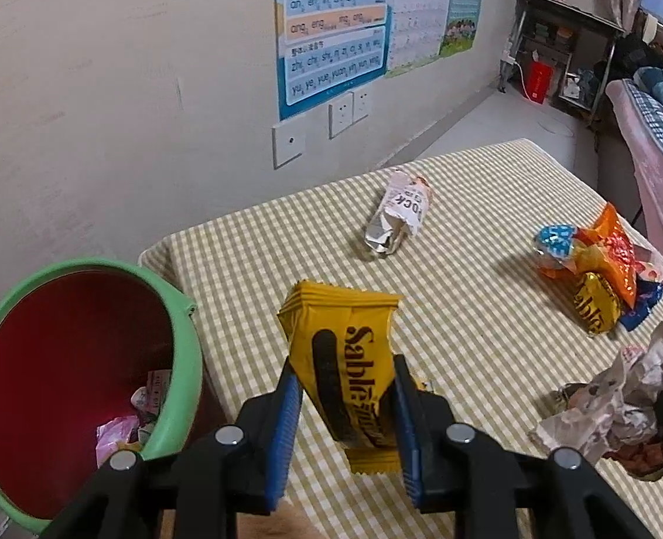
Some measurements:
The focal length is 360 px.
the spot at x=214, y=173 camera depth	0.573 m
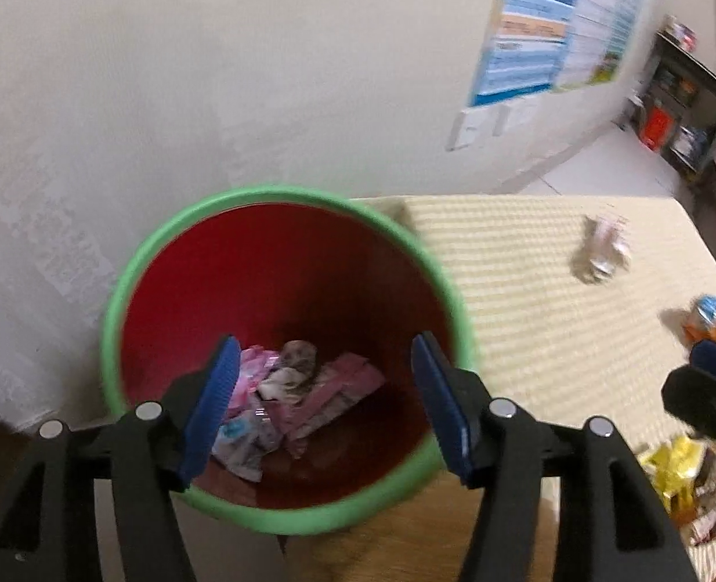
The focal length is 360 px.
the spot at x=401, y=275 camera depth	0.278 m
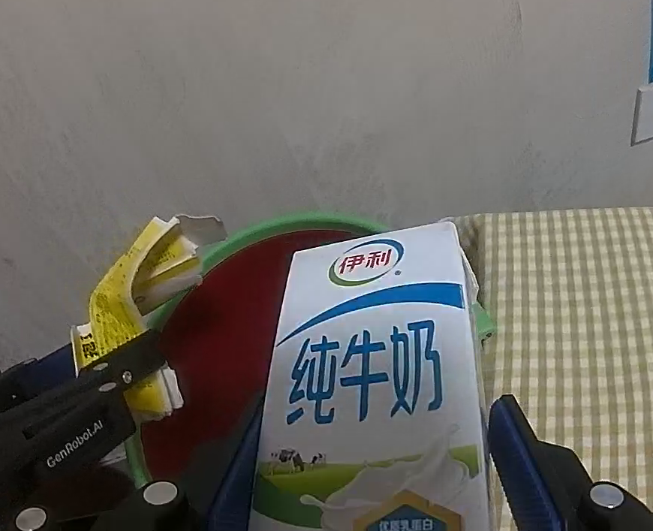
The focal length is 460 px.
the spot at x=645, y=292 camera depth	0.241 m
